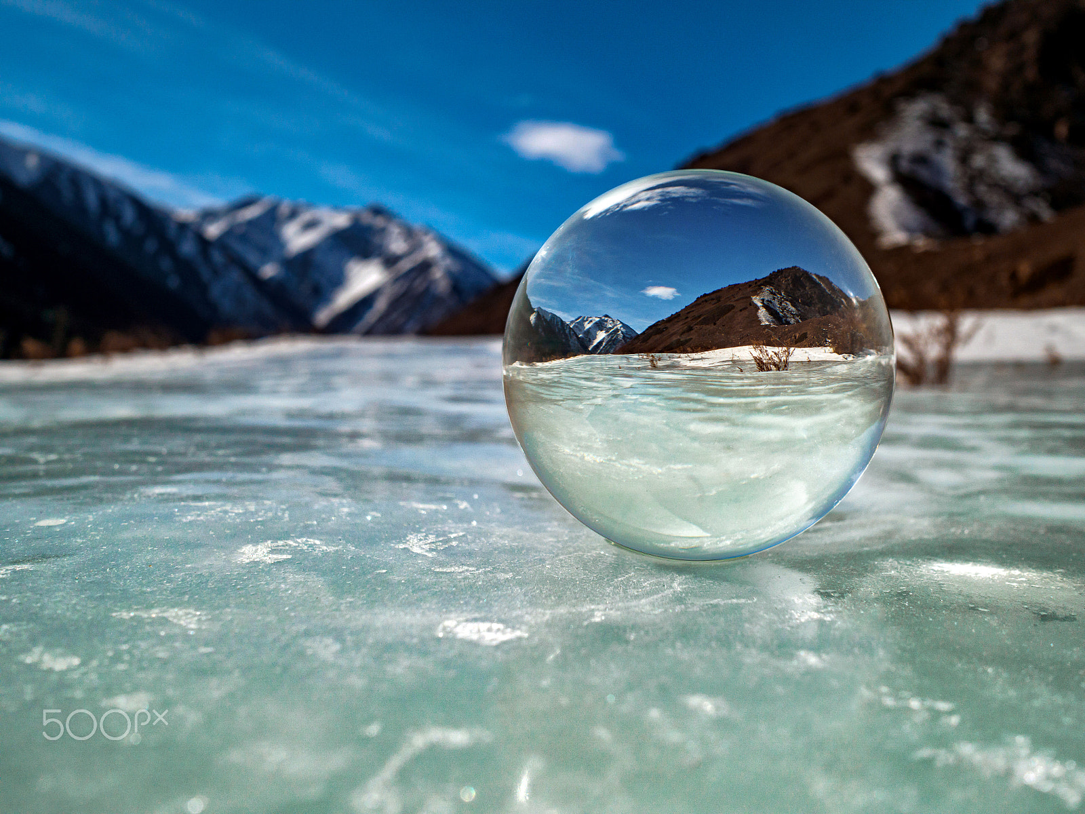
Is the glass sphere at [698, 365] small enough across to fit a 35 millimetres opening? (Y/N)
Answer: N
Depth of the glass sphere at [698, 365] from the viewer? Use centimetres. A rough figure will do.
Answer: 15 centimetres
